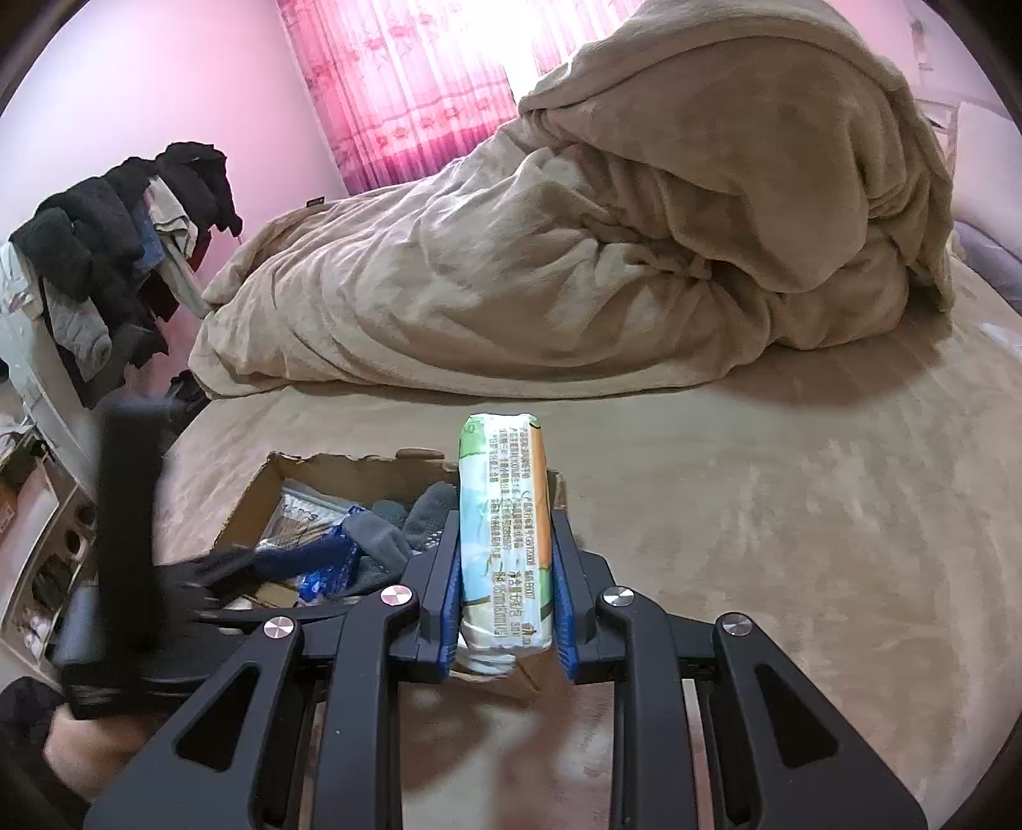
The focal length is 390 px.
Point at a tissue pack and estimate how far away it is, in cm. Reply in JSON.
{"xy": [505, 530], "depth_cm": 9.1}
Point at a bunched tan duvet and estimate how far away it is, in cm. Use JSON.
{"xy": [575, 243], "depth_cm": 32.1}
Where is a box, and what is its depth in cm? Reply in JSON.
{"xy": [256, 505], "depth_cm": 27.7}
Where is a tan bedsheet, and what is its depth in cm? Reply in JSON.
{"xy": [767, 511], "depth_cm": 22.4}
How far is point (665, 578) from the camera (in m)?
0.216
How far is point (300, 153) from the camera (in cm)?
196.7
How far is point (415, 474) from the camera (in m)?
0.254
